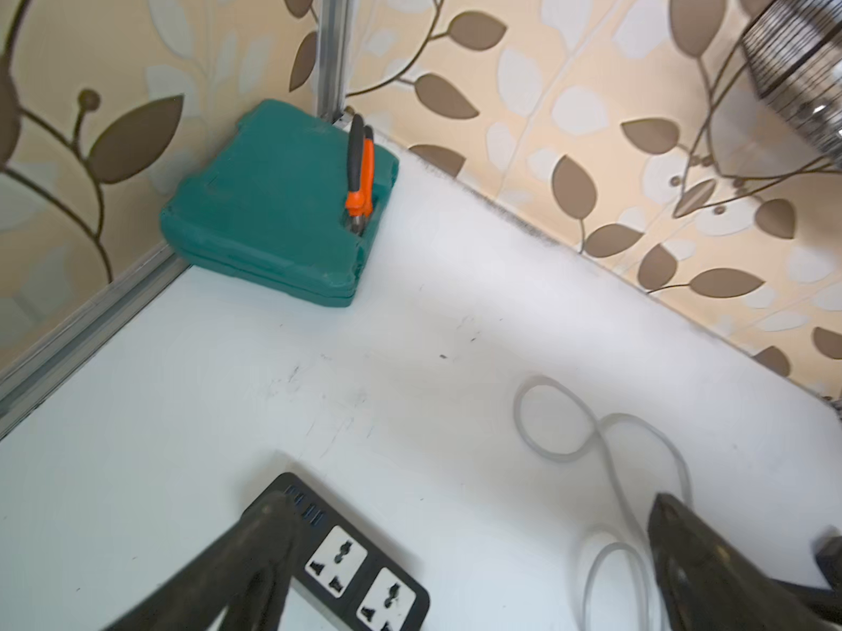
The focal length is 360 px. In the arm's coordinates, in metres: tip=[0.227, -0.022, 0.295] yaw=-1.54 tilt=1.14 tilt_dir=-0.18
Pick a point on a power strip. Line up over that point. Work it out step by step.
Power strip: at (361, 585)
Spot straight below the gripper: (335, 560)
Error right in the image: about 0.024 m
Error up in the image: about -0.015 m
Image right, in the arm's axes = (cos(yaw), sin(yaw)) = (cos(-1.54), sin(-1.54)) = (0.031, -1.000)
Image up, in the arm's axes = (-sin(yaw), cos(yaw)) = (1.000, 0.031)
Move = error right * image right + error up * image up = 0.024 * (0.031, -1.000) + (-0.015) * (1.000, 0.031) = (-0.014, -0.024) m
Target = tip + move = (0.227, -0.022) + (-0.014, -0.024) = (0.213, -0.046) m
Distance to move = sqrt((-0.014)^2 + (-0.024)^2) = 0.028 m
Already lined up (within 0.02 m)? 0.028 >= 0.02, so no
